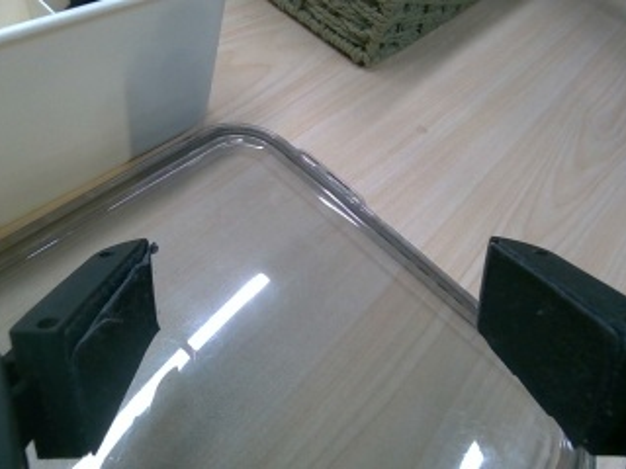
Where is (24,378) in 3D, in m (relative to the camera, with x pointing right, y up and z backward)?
(-0.044, -0.022, -0.061)

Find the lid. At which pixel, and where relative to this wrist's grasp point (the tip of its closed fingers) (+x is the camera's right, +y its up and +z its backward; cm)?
[302, 323], offset (-0.5, -2.7, -4.8)

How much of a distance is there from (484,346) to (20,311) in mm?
173

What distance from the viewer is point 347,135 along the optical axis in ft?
0.738

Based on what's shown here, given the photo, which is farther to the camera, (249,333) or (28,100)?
(249,333)

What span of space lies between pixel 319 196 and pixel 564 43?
10.78 inches

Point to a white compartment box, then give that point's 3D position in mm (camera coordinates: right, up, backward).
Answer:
(38,118), at (-84, 36, -121)

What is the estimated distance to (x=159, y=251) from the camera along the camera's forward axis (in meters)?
0.160

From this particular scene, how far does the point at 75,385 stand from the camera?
6.2 cm

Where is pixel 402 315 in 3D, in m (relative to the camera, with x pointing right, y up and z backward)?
(0.035, -0.033, -0.174)

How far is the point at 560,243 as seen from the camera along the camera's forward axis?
0.731ft

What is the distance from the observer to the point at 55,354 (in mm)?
60

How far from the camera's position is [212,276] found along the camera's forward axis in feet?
0.528

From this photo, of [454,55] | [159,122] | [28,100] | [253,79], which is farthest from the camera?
[454,55]

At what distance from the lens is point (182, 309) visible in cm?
15.1

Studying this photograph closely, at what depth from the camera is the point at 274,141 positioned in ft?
0.674

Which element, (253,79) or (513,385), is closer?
(513,385)

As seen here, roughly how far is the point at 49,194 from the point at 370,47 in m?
0.189
